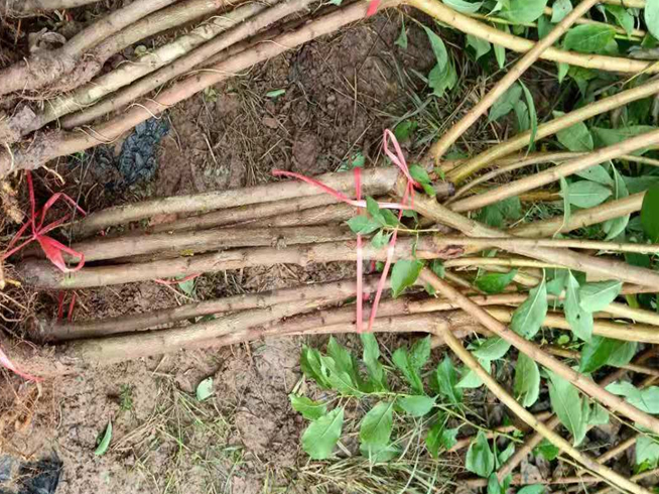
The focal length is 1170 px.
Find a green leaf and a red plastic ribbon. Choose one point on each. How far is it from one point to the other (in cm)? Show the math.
Green leaf: pixel (567, 406), depth ≈ 104.8 cm
Red plastic ribbon: pixel (359, 202), depth ≈ 105.3 cm
Offset across the image ≈ 26.1 cm
Depth offset = 105.3 - 104.8 = 0.5 cm
Distance = sqrt(offset across the image^2 + depth offset^2) = sqrt(26.1^2 + 0.5^2) = 26.1 cm
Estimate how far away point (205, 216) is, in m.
1.125
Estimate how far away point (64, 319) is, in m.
1.144
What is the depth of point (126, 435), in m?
1.208
